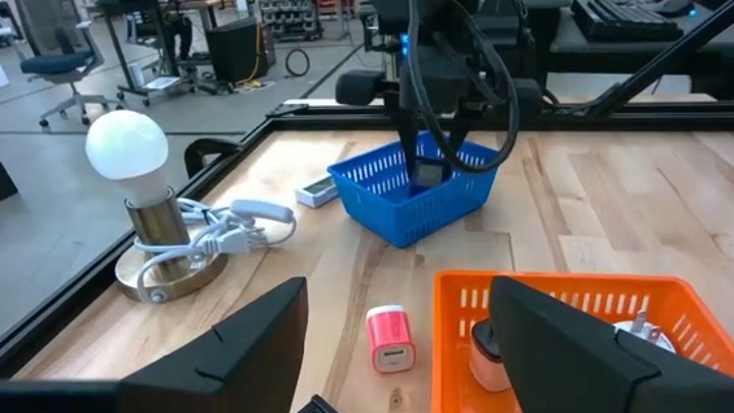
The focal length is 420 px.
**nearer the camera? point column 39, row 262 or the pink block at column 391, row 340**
pink block at column 391, row 340

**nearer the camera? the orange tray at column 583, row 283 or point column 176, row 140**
orange tray at column 583, row 283

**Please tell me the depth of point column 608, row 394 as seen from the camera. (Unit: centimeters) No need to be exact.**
6

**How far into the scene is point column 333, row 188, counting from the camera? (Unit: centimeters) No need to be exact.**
49

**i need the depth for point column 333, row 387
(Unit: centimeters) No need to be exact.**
27

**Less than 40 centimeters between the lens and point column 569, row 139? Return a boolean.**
false

